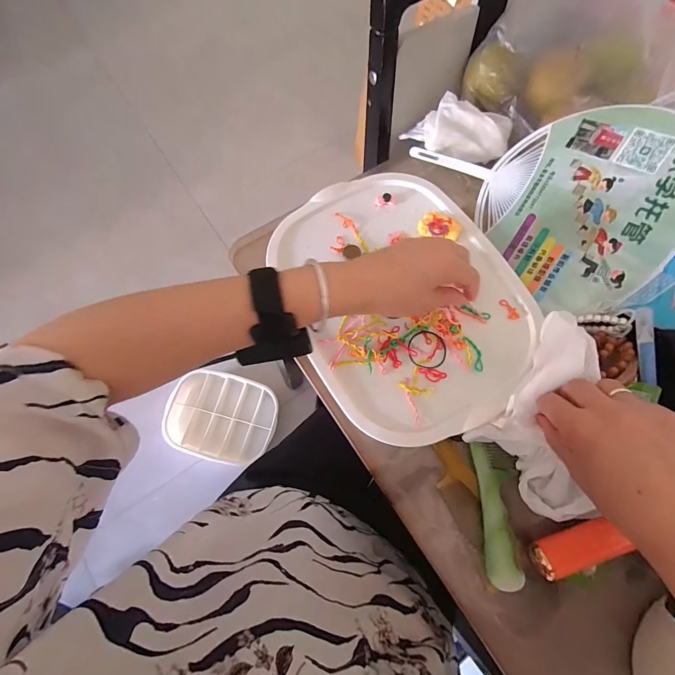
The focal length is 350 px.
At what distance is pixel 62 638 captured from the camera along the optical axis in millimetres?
164

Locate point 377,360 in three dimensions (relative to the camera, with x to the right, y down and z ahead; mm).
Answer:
(42, 24, 372)

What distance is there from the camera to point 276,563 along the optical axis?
0.29 m

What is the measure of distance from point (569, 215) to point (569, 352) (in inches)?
6.77

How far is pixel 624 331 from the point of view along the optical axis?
358 millimetres

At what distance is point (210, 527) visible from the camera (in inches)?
12.57

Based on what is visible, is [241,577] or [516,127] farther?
[516,127]

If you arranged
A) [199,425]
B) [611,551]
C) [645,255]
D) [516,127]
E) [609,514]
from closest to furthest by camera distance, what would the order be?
1. [609,514]
2. [611,551]
3. [645,255]
4. [516,127]
5. [199,425]

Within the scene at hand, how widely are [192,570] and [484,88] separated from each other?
2.097 feet

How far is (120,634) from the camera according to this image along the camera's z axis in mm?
192

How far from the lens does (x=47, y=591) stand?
0.639 feet

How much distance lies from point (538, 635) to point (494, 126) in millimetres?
571

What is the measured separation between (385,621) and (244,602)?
12.7 centimetres

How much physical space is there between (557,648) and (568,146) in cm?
51.3

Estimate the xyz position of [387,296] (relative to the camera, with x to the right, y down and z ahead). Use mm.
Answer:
(42, -34, 297)

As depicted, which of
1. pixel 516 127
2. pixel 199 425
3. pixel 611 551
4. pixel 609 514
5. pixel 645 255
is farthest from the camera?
pixel 199 425

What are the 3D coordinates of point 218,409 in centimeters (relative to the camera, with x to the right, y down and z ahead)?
(-36.7, 22.2, 108.8)

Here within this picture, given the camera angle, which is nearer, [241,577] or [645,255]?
[241,577]

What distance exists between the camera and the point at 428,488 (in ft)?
1.15

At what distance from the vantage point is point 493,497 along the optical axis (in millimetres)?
346

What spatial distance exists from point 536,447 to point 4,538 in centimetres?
38.6

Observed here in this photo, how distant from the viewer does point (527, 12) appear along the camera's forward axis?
0.43 m

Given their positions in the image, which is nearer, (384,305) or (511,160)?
(384,305)
